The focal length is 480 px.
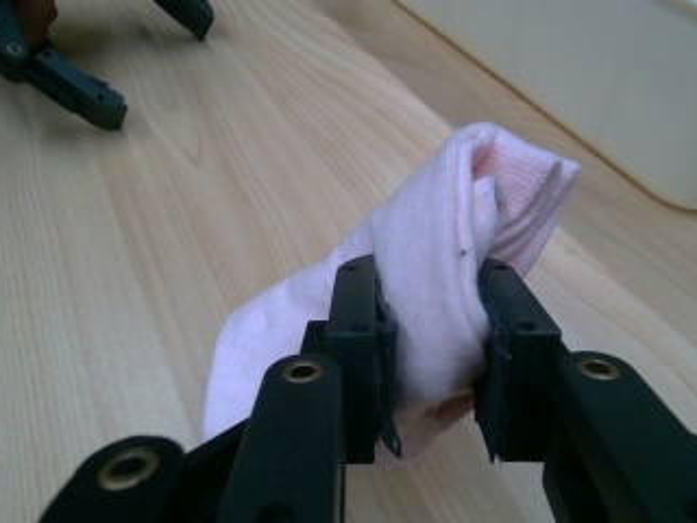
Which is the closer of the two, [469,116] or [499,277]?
[499,277]

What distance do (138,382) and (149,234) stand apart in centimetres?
6.8

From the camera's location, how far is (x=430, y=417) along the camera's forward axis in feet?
0.294

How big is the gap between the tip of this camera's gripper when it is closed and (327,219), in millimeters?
98

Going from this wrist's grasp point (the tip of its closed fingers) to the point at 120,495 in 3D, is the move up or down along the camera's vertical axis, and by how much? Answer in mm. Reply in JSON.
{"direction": "down", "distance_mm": 19}

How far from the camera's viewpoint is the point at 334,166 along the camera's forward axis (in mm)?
221

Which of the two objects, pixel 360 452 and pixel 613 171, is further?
pixel 613 171

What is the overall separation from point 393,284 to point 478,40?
0.200 meters

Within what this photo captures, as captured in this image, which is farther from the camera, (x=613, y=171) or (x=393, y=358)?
(x=613, y=171)

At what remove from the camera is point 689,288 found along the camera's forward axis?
0.164m

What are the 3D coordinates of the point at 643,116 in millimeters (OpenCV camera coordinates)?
(112, -55, 171)

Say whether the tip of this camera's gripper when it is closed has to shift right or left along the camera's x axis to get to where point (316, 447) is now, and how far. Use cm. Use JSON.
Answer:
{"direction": "left", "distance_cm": 2.0}

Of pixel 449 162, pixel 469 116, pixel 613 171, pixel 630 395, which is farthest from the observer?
pixel 469 116

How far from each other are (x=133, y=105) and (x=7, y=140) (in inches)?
2.61

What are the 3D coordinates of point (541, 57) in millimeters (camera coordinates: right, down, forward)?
(86, -90, 204)

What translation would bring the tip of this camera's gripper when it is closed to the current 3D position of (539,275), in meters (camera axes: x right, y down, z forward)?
(0.056, -0.001, 0.063)

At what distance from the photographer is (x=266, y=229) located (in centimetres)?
20.4

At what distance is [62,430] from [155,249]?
0.075m

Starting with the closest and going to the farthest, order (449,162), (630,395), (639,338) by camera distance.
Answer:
(630,395) → (449,162) → (639,338)

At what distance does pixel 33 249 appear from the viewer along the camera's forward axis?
21.4 cm

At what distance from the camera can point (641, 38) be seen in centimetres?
15.4

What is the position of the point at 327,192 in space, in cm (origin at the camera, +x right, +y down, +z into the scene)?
(-0.9, -3.1, 21.2)

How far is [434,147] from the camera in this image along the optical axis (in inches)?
8.68

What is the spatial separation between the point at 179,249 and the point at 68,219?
60 mm

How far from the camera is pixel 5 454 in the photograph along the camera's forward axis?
0.532 ft

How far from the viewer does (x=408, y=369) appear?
0.083 m

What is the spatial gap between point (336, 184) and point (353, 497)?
12.9 cm
